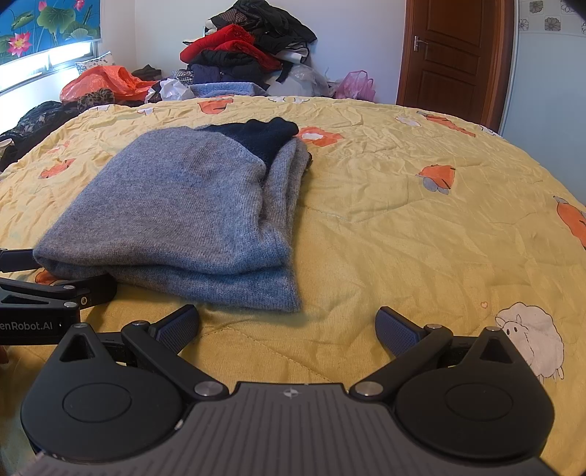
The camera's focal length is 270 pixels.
For this image, determine the depth of point (466,258). Report lengths in centimetres.

17.7 cm

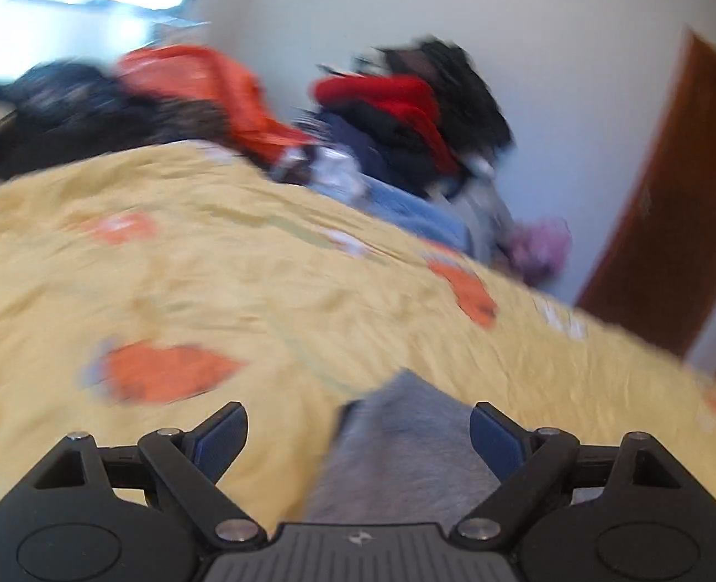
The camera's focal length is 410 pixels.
For this image, determine the depth of point (334,72). Report lengths in centimetres.

180.0 cm

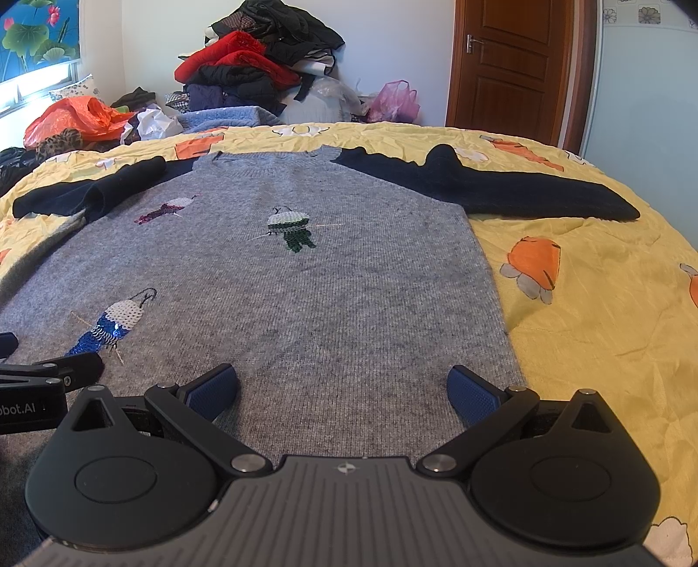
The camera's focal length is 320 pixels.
For this image, determine the depth of point (357,60). Report lengths in centimetres.

176.5 cm

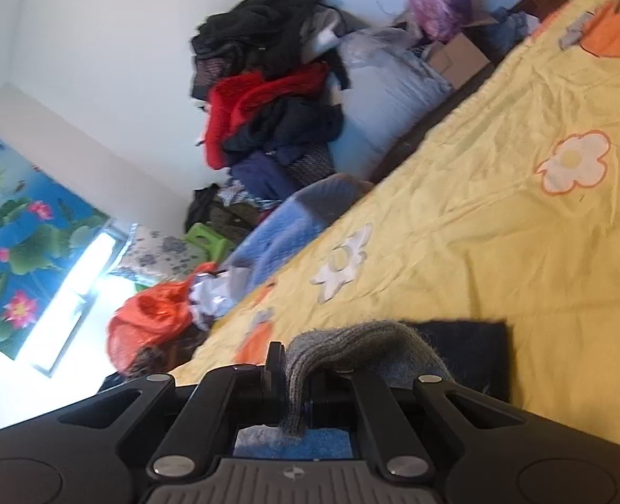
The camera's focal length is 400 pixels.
For this image, determine the depth of point (562,30). Report lengths in centimetres.

29.8 cm

